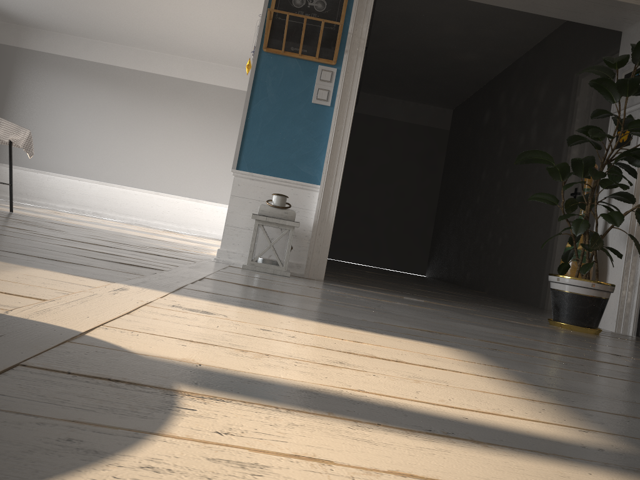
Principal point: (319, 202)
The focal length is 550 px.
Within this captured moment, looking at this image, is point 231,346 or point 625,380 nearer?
point 231,346

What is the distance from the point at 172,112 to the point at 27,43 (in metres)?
2.75

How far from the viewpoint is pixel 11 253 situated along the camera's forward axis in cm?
191

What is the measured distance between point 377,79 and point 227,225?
19.5 feet

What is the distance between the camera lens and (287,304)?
187cm

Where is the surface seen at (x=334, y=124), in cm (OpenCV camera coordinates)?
(10, -50, 360)

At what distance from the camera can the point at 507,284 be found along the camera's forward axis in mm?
6104

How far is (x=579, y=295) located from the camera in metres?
3.10

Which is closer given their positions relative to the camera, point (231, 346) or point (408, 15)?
point (231, 346)

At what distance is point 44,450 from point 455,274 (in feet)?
25.8

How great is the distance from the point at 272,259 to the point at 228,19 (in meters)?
5.21

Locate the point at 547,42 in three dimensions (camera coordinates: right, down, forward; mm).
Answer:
(2564, -1806, 6240)

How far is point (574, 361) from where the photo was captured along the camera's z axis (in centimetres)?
176

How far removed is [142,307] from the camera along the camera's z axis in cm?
131

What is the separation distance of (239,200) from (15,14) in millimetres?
7620

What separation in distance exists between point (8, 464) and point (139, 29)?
29.7 ft

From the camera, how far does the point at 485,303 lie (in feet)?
14.0

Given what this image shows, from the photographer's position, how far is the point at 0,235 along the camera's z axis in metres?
2.52

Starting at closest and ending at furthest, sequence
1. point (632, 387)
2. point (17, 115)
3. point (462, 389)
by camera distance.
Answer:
1. point (462, 389)
2. point (632, 387)
3. point (17, 115)

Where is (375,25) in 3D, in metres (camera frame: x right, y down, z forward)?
(0.69, -2.19, 6.85)

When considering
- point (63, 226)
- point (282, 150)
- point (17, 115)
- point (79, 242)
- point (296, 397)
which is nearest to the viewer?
point (296, 397)

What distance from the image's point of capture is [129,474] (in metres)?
0.47

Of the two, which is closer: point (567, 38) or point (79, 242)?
point (79, 242)
